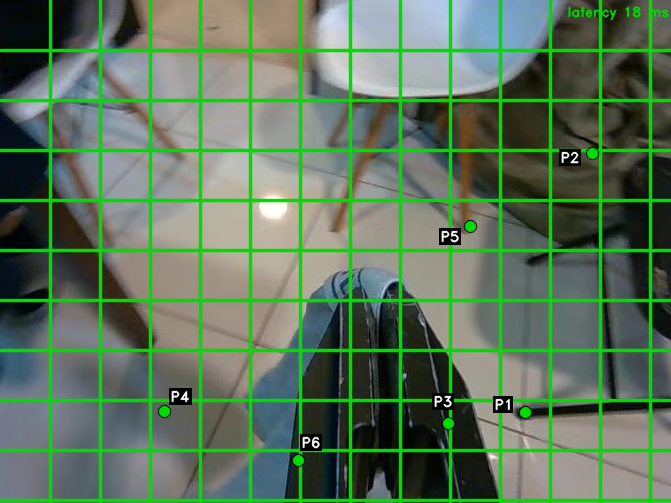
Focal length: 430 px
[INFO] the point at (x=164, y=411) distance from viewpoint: 31.8 inches.
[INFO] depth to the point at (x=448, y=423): 2.6 inches.
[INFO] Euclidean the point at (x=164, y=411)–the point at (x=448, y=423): 34.0 inches.
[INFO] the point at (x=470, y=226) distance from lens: 43.9 inches.
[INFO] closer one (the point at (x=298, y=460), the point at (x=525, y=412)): The point at (x=298, y=460).
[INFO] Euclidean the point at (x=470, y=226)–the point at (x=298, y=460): 43.8 inches.
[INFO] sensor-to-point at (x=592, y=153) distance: 35.5 inches.
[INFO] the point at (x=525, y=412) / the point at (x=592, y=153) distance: 22.1 inches.
